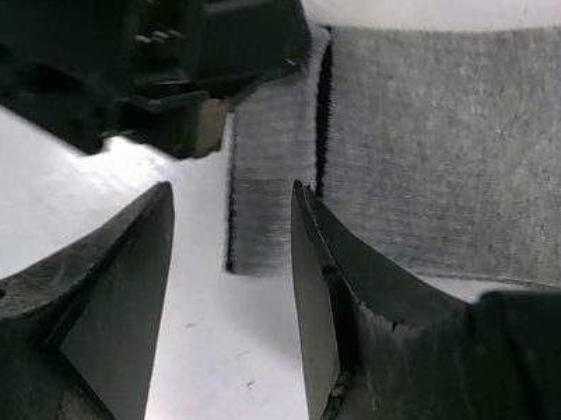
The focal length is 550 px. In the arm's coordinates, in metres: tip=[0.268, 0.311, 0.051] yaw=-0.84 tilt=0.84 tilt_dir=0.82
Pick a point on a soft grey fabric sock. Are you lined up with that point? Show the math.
Soft grey fabric sock: pixel (515, 154)
Spot straight below the gripper: (247, 179)
Gap right in the image ≈ 0.089 m
Gap up in the image ≈ 0.010 m
Image right, in the arm's axes = (cos(yaw), sin(yaw)) = (cos(-0.84), sin(-0.84)) = (0.667, -0.745)
Image up, in the arm's axes = (-sin(yaw), cos(yaw)) = (0.745, 0.667)
Move = gap right × image right + gap up × image up = 0.089 × (0.667, -0.745) + 0.010 × (0.745, 0.667) = (0.067, -0.060) m
Target = tip + move = (0.268, 0.311) + (0.067, -0.060) = (0.335, 0.251) m
Length of the move = √(0.067² + (-0.060)²) = 0.090 m
Lined up (within 0.02 m)? 0.090 ≥ 0.02, so no
